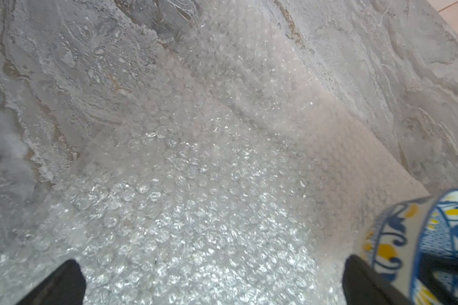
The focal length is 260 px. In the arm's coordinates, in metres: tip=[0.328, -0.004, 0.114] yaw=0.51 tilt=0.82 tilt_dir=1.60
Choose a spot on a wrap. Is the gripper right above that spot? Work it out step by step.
Wrap: pixel (189, 185)
Where the gripper would land: (149, 230)
Offset right in the picture ~ 0.029 m
Offset up in the picture ~ 0.030 m
Picture right, in the arm's axes = (cos(yaw), sin(yaw)) = (cos(0.51), sin(0.51)) = (0.873, 0.488)
Picture up, in the arm's axes = (-sin(yaw), cos(yaw)) = (-0.488, 0.873)
Move = offset right * picture right + offset up * picture up = 0.029 * (0.873, 0.488) + 0.030 * (-0.488, 0.873) = (0.011, 0.040) m
New position = tip + move = (0.328, -0.004) + (0.011, 0.040) = (0.339, 0.036) m
Length of the move = sqrt(0.011**2 + 0.040**2) = 0.041 m
Lined up (within 0.02 m)? 0.041 >= 0.02, so no
